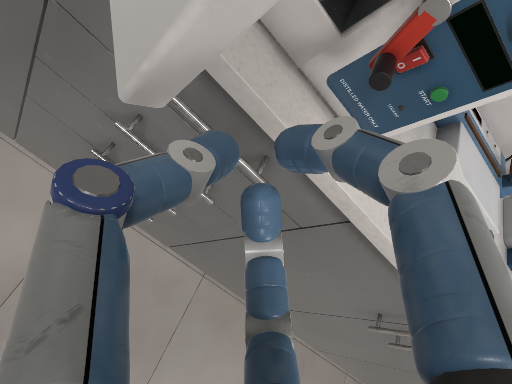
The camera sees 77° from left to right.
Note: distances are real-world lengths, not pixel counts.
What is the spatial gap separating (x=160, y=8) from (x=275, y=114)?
0.710ft

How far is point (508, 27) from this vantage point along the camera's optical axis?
265 millimetres

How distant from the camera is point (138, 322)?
42.47 inches

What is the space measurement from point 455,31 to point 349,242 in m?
0.368

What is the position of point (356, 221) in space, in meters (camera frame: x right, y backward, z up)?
(0.137, -0.440, -0.040)

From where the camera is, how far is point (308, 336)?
48.37 inches

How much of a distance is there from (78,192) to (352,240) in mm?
537

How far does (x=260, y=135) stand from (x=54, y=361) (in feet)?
1.336

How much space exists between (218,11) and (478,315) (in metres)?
0.123

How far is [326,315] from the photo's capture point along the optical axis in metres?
0.943

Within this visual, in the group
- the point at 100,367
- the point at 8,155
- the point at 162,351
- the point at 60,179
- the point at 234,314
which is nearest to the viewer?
the point at 100,367

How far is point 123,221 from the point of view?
8.4 centimetres

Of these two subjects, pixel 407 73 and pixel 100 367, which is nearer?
pixel 100 367

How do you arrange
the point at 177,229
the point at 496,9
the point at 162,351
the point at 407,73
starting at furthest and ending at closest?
the point at 162,351
the point at 177,229
the point at 407,73
the point at 496,9

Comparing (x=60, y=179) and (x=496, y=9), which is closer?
(x=60, y=179)

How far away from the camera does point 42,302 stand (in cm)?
5.4

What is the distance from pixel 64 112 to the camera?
60.5 cm

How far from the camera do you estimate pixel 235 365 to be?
4.192 ft

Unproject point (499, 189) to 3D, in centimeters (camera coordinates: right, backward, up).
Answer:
(51.0, -67.8, 0.5)

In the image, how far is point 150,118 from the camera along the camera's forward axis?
51.1cm

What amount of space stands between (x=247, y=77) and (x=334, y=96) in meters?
0.115

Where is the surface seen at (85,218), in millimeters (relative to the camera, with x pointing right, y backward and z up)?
(-36, -68, -6)
